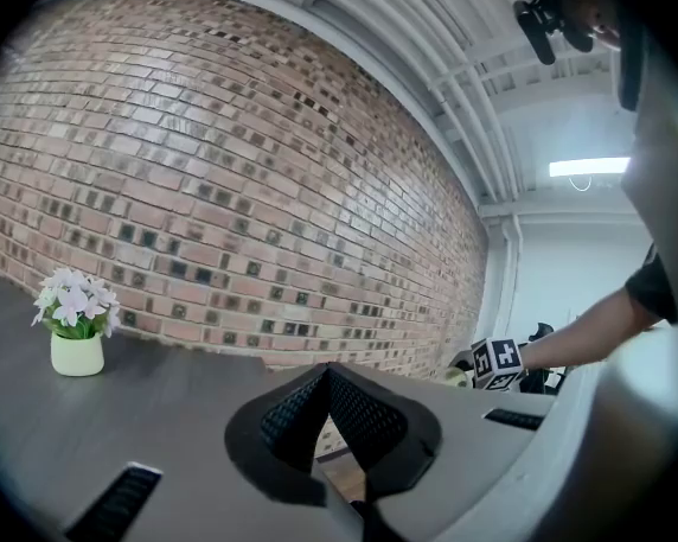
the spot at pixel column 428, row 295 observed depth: 121.8 cm
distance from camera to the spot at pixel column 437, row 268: 127.9 cm
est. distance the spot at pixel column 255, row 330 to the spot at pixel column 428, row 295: 114.1 cm
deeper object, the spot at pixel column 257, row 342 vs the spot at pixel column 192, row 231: The spot at pixel column 257, row 342
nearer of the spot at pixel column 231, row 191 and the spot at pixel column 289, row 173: The spot at pixel column 231, row 191
